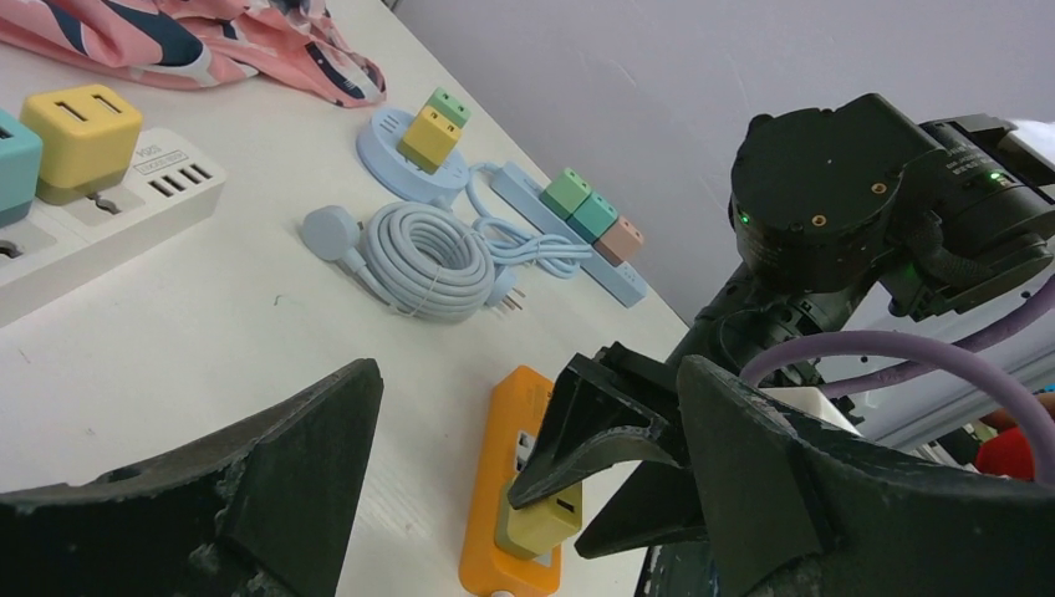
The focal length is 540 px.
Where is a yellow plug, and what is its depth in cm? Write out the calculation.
Pixel: (86, 123)
Edge pixels: (74, 88), (97, 191)
Apparent size = √((97 − 74)² + (191 − 88)²) = 106 px
Actual size ≈ 4.7 cm
Depth = focal length × actual size ÷ apparent size = 540 × 4.7 ÷ 106 = 23.9 cm
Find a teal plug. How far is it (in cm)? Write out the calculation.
Pixel: (595, 217)
Edge pixels: (577, 233), (608, 203)
Apparent size = √((608 − 577)² + (233 − 203)²) = 43 px
Actual size ≈ 4.9 cm
Depth = focal length × actual size ÷ apparent size = 540 × 4.9 ÷ 43 = 61.5 cm
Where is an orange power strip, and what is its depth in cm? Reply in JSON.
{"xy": [493, 572], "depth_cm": 28.1}
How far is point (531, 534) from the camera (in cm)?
28.2
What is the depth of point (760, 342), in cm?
23.6
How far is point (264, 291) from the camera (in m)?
0.331
